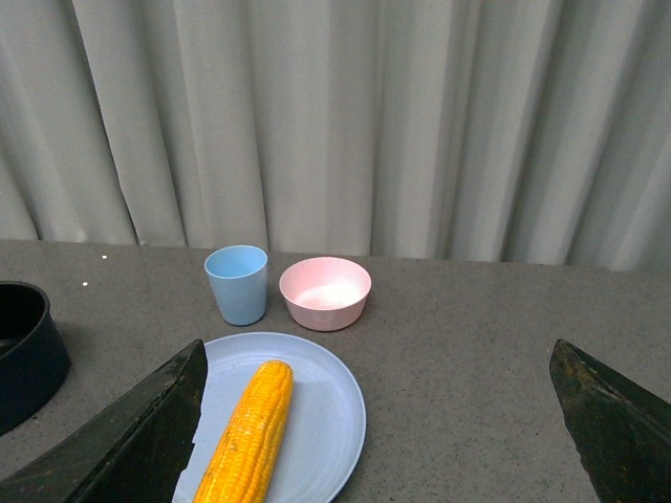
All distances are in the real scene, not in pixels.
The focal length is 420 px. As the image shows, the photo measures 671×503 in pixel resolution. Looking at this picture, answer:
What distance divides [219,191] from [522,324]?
47.6 centimetres

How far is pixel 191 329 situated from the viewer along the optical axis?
53.8 centimetres

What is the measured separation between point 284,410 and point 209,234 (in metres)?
0.400

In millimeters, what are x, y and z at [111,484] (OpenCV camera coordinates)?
(-33, 34, 62)

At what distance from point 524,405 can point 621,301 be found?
0.901 ft

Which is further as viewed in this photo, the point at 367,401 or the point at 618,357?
the point at 618,357

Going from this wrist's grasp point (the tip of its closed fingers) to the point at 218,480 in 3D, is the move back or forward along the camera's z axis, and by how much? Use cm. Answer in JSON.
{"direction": "forward", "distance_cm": 20.2}

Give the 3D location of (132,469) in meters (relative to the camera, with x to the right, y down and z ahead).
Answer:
(-0.033, 0.035, 0.067)

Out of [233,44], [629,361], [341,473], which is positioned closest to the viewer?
[341,473]

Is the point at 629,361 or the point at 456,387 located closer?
the point at 456,387

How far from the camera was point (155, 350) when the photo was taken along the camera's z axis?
0.505m

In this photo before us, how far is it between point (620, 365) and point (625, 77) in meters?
0.368

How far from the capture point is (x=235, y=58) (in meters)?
0.545

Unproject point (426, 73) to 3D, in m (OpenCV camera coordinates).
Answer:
(0.119, -0.242, 0.549)

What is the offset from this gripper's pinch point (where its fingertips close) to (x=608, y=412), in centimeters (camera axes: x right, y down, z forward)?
(4.4, 0.7, -2.2)

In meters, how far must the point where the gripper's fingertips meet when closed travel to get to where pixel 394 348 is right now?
0.418

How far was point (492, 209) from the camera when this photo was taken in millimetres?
647

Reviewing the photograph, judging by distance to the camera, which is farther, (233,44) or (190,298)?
(190,298)

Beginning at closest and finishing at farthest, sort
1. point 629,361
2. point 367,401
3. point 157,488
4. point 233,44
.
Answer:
point 157,488 → point 367,401 → point 629,361 → point 233,44

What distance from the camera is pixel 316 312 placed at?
1.661 feet

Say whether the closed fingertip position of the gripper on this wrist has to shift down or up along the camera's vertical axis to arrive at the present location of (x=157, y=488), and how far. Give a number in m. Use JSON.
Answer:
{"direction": "down", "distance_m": 0.021}

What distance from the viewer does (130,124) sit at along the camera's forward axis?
59.2cm

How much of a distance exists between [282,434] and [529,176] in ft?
1.724

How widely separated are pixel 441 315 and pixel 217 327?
0.296 metres

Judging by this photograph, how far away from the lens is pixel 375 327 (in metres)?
0.539

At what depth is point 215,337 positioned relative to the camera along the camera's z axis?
20.66 inches

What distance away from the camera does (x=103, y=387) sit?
45.6 centimetres
